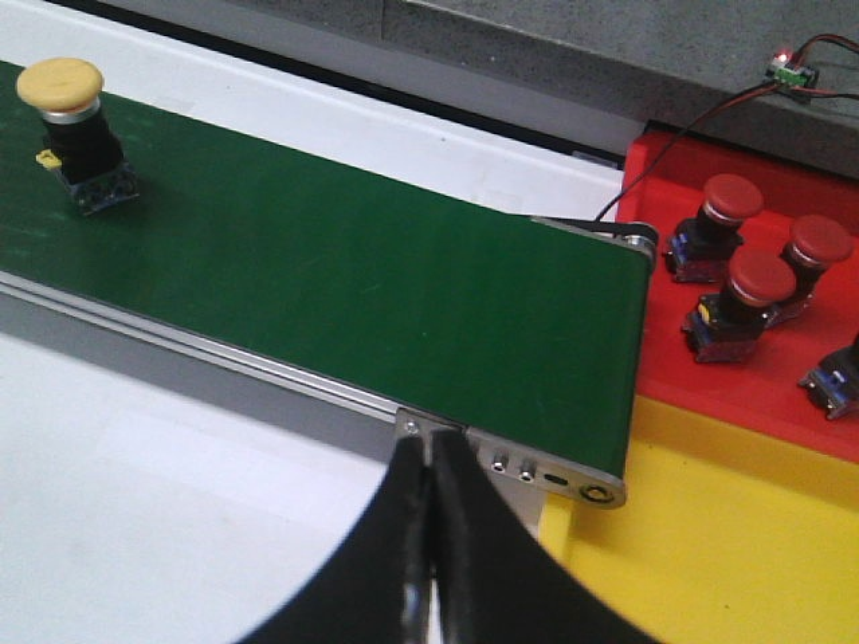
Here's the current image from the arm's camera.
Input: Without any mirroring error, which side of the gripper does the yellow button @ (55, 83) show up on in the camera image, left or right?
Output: Left
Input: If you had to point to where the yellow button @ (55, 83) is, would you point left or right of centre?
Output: Left
